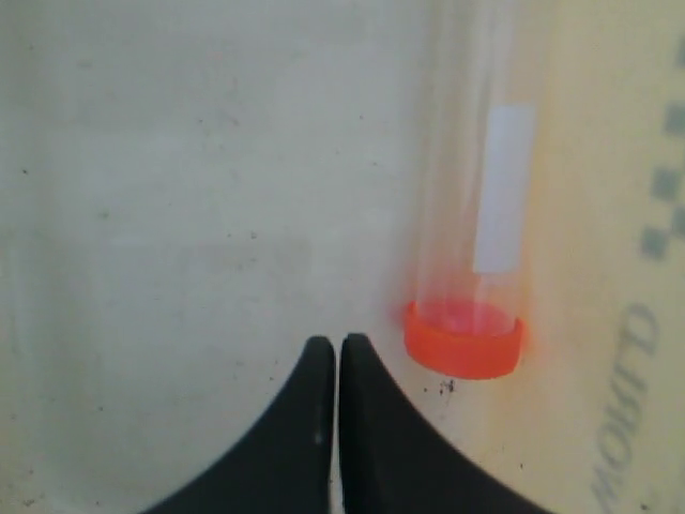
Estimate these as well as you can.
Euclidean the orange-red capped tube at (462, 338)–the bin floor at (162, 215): 91 mm.
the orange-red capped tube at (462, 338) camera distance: 149 mm.
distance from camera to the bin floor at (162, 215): 147 mm.
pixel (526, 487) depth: 162 mm.
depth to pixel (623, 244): 120 mm.
